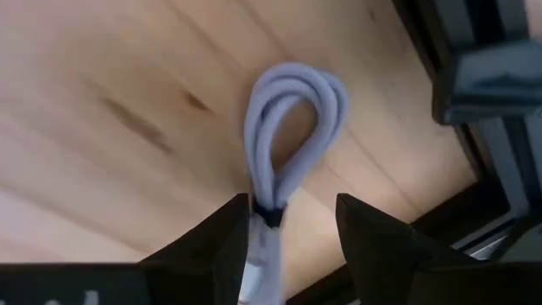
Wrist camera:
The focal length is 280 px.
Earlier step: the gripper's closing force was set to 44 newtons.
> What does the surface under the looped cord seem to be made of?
Wood
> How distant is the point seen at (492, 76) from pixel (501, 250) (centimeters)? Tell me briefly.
Just about 12 centimeters.
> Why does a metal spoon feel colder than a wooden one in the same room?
Metal conducts heat away from your hand faster than wood does.
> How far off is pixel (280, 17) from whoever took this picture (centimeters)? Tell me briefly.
8 centimeters, roughly.
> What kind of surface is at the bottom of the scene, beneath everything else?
A light brown surface with wood grain
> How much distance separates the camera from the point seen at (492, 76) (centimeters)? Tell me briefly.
Approximately 7 centimeters.
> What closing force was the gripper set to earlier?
44 newtons
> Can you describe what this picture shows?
A pale, purplish-grey cord bent into a loop and held by a dark band lies between two black gripper fingers, with black and grey bars off to the right.
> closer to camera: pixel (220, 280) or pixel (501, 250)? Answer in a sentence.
Pixel (220, 280) is closest.
